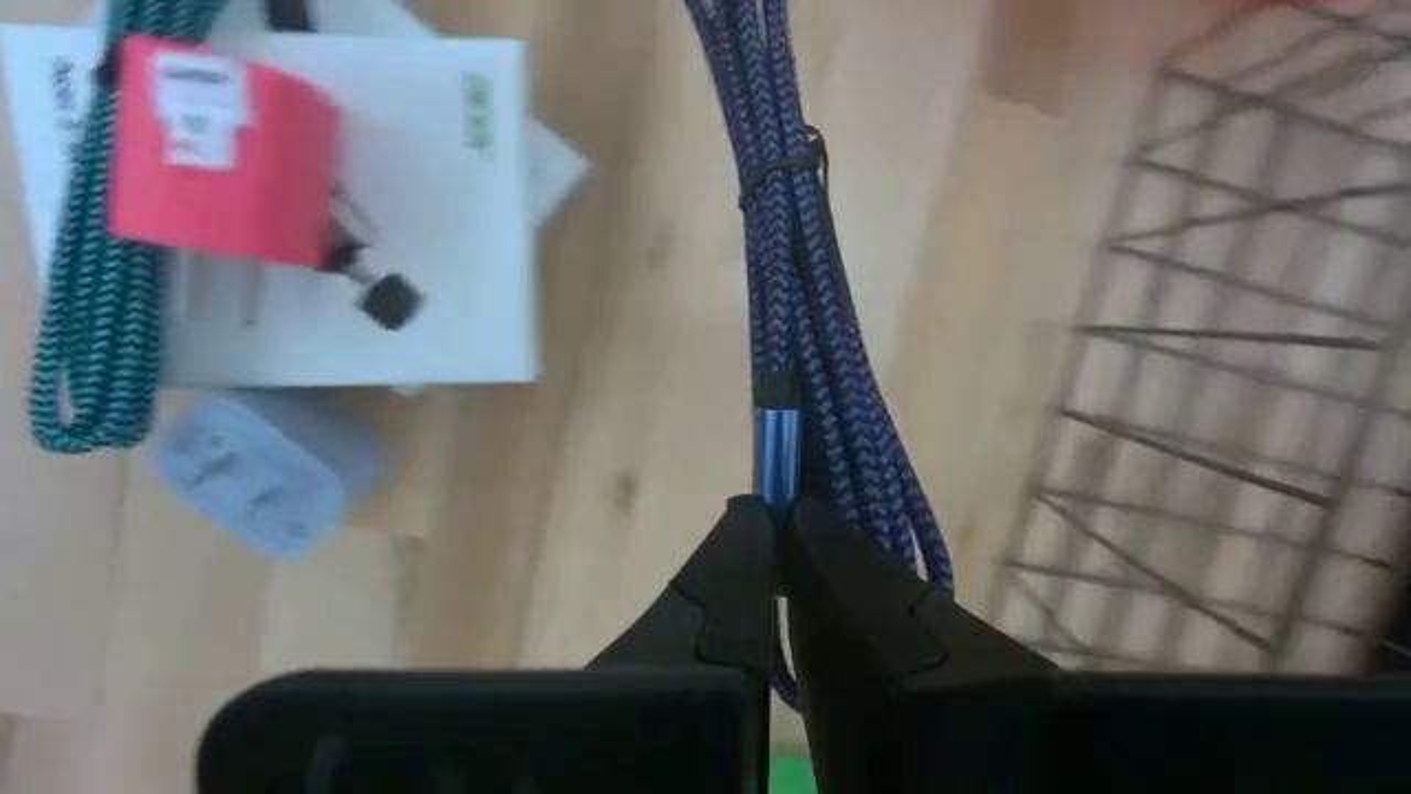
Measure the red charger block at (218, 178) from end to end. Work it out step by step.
Actual size ≈ 3.7 cm
Endpoints: (209, 251), (235, 61)
Size in pixels = √((235 − 209)² + (251 − 61)²) = 192 px
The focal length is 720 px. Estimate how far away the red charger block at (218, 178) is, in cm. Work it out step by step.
Distance from the camera = focal length × actual size ÷ size in pixels = 720 × 3.7 ÷ 192 = 13.9 cm
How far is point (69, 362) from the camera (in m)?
0.157
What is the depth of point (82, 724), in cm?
22.0
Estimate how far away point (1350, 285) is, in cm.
25.3
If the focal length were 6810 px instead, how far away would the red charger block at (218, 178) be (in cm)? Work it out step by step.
Distance from the camera = focal length × actual size ÷ size in pixels = 6810 × 3.7 ÷ 192 = 131.2 cm
